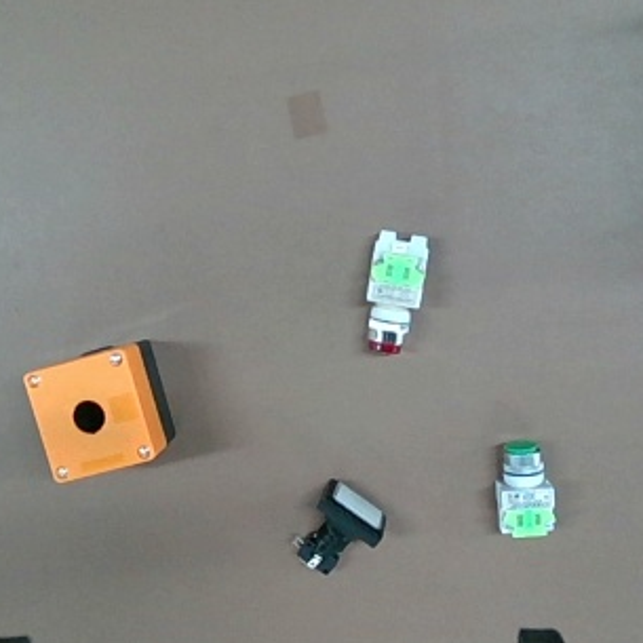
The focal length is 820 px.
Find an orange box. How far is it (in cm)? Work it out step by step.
Pixel: (100, 405)
Opposite edges: (38, 430), (163, 394)
Size in pixels = √((163 - 38)² + (430 - 394)²) = 130 px
Actual size ≈ 8.5 cm
Depth = focal length · actual size / size in pixels = 820 · 8.5 / 130 = 53.6 cm
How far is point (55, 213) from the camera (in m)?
0.58
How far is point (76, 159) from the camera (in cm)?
57.8
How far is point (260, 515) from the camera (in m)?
0.60
